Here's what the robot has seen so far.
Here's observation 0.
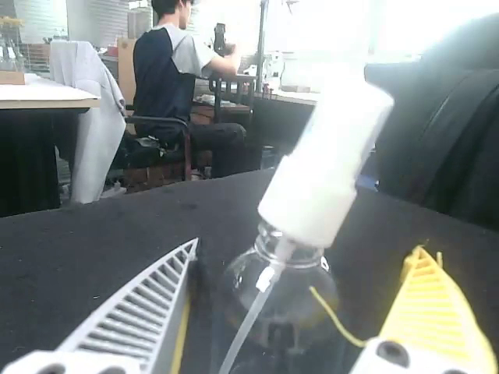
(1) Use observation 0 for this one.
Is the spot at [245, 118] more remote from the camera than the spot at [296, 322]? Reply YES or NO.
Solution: YES
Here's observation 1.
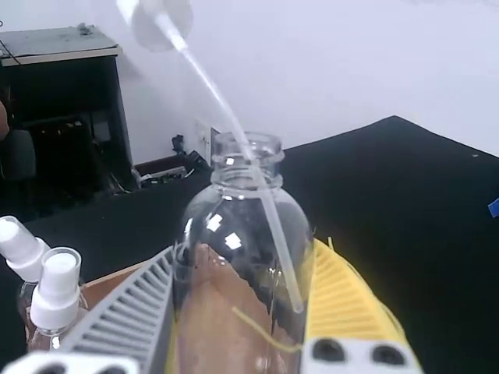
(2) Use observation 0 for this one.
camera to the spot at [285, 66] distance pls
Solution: about 274.2 cm
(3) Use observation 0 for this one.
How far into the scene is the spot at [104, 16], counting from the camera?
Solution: about 236.3 cm
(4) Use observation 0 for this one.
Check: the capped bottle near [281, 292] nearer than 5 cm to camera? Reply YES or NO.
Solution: NO
